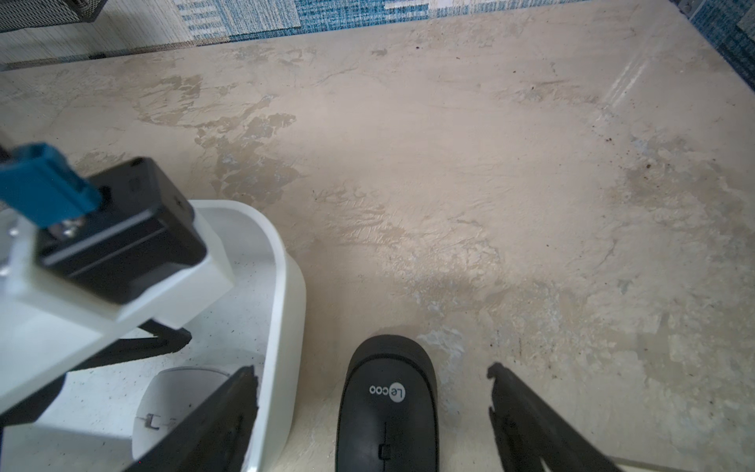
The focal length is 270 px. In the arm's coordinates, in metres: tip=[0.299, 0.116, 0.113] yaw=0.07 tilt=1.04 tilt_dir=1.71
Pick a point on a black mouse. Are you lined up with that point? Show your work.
Black mouse: pixel (386, 438)
Going straight down, the gripper lands at: (388, 397)
Offset right in the picture ~ -0.001 m
Offset up in the picture ~ -0.018 m
Picture right, in the arm's axes = (cos(yaw), sin(yaw)) = (cos(0.07), sin(0.07)) = (0.998, 0.070)
Picture up, in the arm's axes = (-sin(yaw), cos(yaw)) = (-0.070, 0.998)
Move = offset right * picture right + offset up * picture up = -0.001 * (0.998, 0.070) + (-0.018) * (-0.070, 0.998) = (0.000, -0.018) m
New position = tip + move = (0.299, 0.116) + (0.000, -0.018) = (0.299, 0.098) m
Distance to move = sqrt(0.000**2 + (-0.018)**2) = 0.018 m
Lined up (within 0.02 m)? 0.018 < 0.02, so yes
